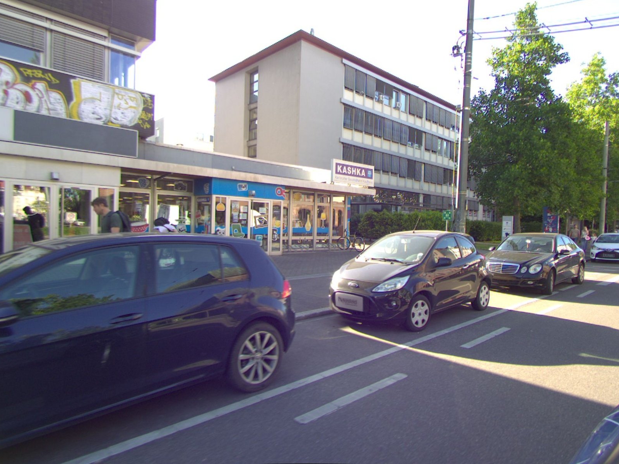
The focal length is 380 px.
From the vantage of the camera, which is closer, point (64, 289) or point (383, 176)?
point (64, 289)

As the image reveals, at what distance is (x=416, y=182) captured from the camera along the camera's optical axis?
4168cm

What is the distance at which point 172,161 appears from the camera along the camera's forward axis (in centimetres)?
1207

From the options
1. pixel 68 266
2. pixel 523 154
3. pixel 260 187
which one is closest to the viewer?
pixel 68 266

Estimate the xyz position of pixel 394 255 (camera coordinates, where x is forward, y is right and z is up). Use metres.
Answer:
(6.41, 1.41, -0.38)

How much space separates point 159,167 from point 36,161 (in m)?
3.11

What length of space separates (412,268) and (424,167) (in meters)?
39.0

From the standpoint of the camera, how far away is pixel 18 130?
9.57 m

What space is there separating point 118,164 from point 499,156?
25.1 m

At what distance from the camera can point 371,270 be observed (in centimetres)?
600

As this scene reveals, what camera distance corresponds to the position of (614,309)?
7.38 m

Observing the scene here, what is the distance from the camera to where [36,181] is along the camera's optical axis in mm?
9889

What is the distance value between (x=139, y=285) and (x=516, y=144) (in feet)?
75.9

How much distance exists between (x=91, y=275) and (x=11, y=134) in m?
8.01

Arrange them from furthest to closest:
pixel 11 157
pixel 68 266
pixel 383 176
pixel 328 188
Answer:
pixel 383 176
pixel 328 188
pixel 11 157
pixel 68 266

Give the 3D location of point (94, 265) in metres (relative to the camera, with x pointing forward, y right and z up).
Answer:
(3.90, -2.18, -0.32)

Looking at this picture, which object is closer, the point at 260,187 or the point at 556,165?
the point at 260,187

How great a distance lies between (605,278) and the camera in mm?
11935

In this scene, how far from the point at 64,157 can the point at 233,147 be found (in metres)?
27.3

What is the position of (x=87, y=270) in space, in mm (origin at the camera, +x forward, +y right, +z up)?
(3899, -2259, -371)

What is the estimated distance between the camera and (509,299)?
27.4 feet

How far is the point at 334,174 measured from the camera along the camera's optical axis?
17.3 meters

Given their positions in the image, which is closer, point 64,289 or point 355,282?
point 64,289
